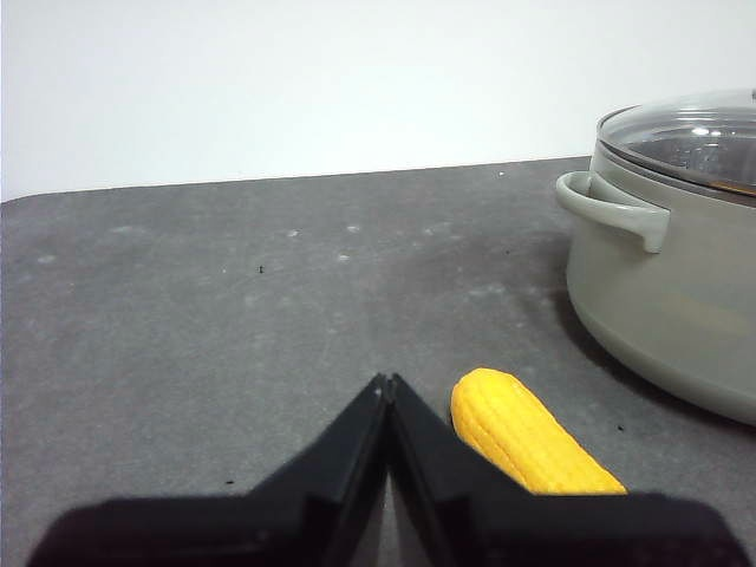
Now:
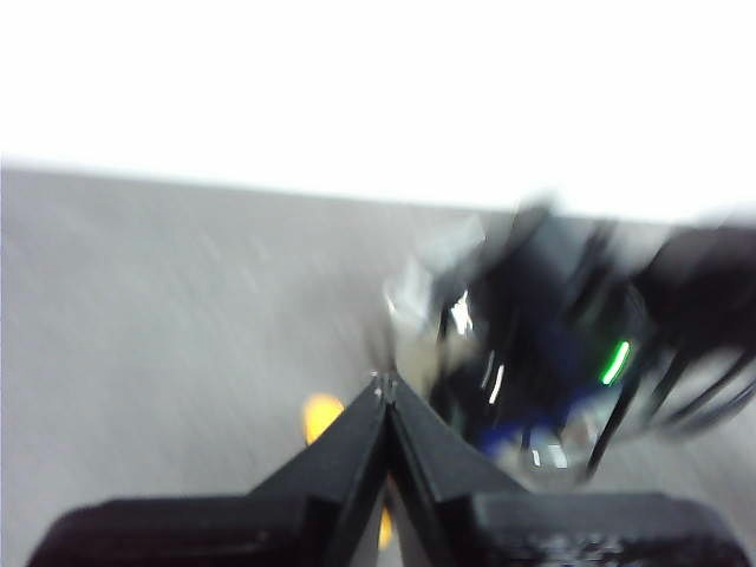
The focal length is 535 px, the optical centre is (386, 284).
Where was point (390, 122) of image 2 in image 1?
[485, 51]
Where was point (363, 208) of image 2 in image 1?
[467, 170]
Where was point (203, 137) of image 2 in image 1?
[265, 114]
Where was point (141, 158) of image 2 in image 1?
[199, 154]
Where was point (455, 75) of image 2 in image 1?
out of view
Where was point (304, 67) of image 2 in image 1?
out of view
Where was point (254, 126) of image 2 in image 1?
[321, 89]
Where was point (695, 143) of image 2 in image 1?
out of view
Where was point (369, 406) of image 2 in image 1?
on the gripper
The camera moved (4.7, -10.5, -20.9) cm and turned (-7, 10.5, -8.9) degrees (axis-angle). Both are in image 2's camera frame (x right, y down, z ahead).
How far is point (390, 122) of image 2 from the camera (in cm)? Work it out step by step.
Same point in image 1: (485, 51)
Lens distortion: small
With the camera's turn undone = (485, 51) rotated by (7, -10.5, 8.9) degrees = (430, -13)
Disparity in y = -13 - 122 = -135 px
Pixels from centre = -13 - 284 = -297 px
Depth = (focal length * move down - pixels from centre * move ahead) / disparity = (535 * (-10.5) - (-297) * (-20.9)) / (-135) = (-5617.5 - 6207.3) / (-135) = -11824.8 / (-135) = 87.6 cm
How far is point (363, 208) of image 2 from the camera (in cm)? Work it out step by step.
Same point in image 1: (467, 170)
Lens distortion: small
With the camera's turn undone = (467, 170) rotated by (7, -10.5, 8.9) degrees = (392, 108)
Disparity in y = 108 - 208 = -100 px
Pixels from centre = 108 - 284 = -176 px
Depth = (focal length * move down - pixels from centre * move ahead) / disparity = (535 * (-10.5) - (-176) * (-20.9)) / (-100) = (-5617.5 - 3678.4) / (-100) = -9295.9 / (-100) = 93.0 cm
